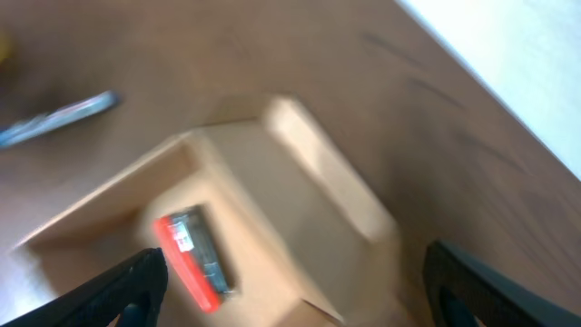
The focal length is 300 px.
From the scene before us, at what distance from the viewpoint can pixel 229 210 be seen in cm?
32.4

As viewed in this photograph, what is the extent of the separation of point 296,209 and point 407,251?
0.17 m

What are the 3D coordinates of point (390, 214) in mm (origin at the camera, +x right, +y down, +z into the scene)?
(127, 65, 363)

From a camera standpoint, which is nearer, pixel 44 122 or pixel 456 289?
pixel 456 289

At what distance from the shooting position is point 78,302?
60mm

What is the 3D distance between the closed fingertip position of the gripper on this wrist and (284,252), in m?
0.14

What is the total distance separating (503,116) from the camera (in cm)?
43.8

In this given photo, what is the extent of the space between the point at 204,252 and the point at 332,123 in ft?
0.71

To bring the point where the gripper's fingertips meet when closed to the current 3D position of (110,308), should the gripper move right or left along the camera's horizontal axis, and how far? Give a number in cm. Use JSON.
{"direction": "left", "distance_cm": 4.2}

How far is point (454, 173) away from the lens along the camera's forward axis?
395 millimetres

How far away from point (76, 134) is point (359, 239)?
33.2 centimetres

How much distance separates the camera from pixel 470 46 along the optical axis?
1.312ft

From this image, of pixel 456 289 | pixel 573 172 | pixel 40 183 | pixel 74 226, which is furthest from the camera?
pixel 573 172

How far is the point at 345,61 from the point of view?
40.8 centimetres

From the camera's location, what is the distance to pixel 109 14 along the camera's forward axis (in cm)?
35.9

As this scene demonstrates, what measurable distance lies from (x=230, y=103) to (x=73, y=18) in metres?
0.21

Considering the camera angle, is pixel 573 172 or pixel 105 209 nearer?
pixel 105 209

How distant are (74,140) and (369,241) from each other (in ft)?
1.14

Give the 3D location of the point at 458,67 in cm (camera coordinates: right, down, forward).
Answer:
(26.0, -14.4, 44.5)

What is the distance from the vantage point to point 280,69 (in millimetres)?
385

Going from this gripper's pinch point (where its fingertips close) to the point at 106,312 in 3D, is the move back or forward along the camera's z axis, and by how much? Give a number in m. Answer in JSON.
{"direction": "back", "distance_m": 0.027}

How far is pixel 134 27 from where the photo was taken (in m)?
0.36

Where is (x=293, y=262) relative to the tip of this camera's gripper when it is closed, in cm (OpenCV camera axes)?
(0.5, 4.3, 13.5)

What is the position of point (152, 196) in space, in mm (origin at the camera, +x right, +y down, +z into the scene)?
(-137, 35, 297)

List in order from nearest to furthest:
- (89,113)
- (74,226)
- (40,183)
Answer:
(74,226) < (40,183) < (89,113)

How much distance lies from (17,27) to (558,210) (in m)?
0.73

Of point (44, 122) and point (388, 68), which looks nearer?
point (44, 122)
